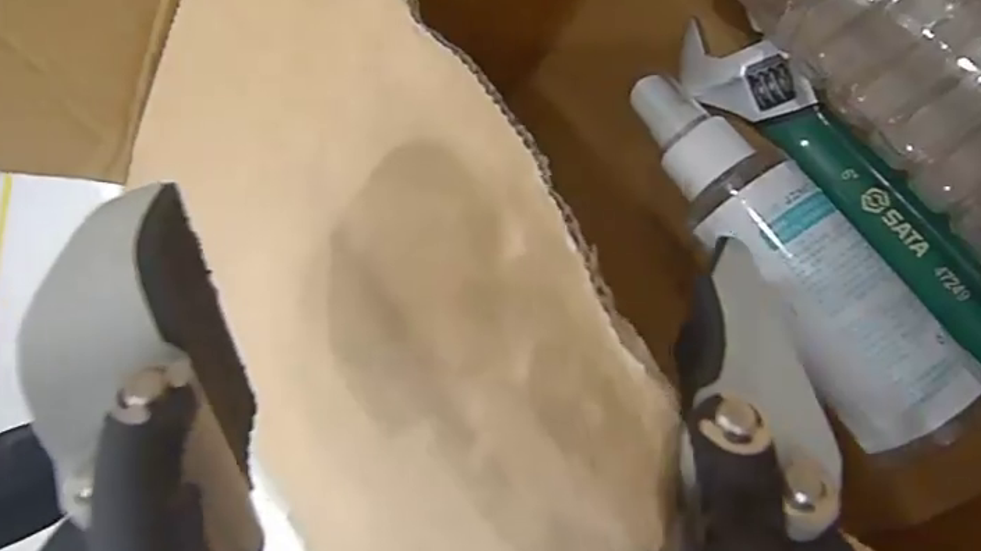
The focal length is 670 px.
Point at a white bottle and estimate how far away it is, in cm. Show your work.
Location: (875, 351)
Edges: (633, 90), (950, 439)
Apparent size = sqrt((950 - 633)^2 + (439 - 90)^2) = 471 px
Actual size: about 13.7 cm
Depth = focal length * actual size / apparent size = 670 * 13.7 / 471 = 19.5 cm
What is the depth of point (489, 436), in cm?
11.2
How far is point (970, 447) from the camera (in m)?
0.189
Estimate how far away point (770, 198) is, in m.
0.188
